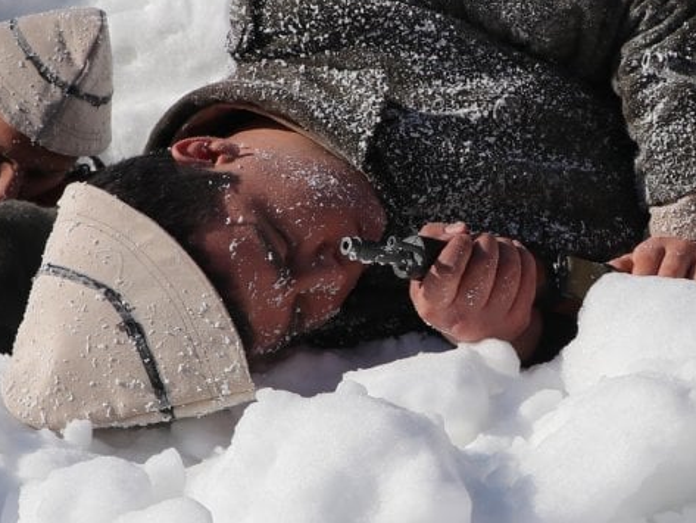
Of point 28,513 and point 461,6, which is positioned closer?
point 28,513

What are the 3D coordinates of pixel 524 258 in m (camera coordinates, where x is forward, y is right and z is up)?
(1.44, 0.15, 0.00)

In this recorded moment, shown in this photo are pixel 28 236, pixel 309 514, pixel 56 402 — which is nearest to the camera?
pixel 309 514

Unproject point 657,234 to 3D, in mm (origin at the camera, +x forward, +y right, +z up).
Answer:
(1656, 295, 25)

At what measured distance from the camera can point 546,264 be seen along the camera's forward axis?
1585mm

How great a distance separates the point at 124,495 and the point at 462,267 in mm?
398

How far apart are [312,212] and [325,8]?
1.36ft

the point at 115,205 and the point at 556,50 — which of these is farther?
the point at 556,50

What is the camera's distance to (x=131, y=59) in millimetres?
3126

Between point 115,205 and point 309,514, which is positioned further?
point 115,205

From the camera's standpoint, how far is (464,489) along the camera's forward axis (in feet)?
3.41

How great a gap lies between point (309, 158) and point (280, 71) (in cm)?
25

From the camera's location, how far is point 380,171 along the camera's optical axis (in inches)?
65.2

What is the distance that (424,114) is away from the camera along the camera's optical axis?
5.58ft

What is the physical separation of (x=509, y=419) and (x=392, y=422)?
0.18 m

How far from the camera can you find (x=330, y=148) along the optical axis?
165 cm

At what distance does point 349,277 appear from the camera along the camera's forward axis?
1.47 meters

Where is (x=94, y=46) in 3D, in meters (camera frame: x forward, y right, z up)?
(2.20, -0.31, 0.27)

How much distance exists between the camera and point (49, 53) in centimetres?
218

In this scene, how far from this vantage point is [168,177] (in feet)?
4.80

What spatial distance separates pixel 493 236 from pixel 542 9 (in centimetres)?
42

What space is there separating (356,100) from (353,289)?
8.7 inches

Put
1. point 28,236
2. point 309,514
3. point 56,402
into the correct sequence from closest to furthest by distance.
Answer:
point 309,514 → point 56,402 → point 28,236
